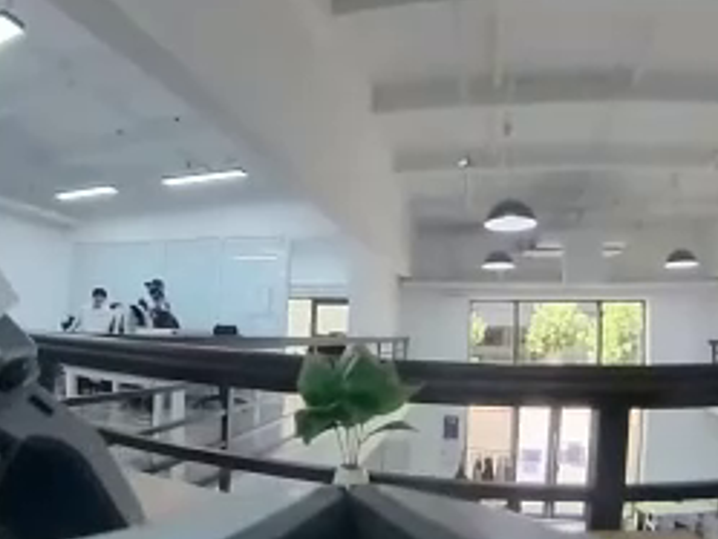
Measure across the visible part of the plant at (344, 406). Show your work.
Physical size ~ 12.5 cm
Opposite edges: (304, 406), (402, 406)
Size in the image = 402 - 304 = 98 px
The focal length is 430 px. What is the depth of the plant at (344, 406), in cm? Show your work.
Depth = focal length * physical size / size in the image = 430 * 12.5 / 98 = 54.8 cm
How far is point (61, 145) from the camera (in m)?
5.342
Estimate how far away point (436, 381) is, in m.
0.757
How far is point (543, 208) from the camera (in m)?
5.749
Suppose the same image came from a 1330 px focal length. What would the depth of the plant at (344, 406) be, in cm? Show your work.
Depth = focal length * physical size / size in the image = 1330 * 12.5 / 98 = 169.6 cm
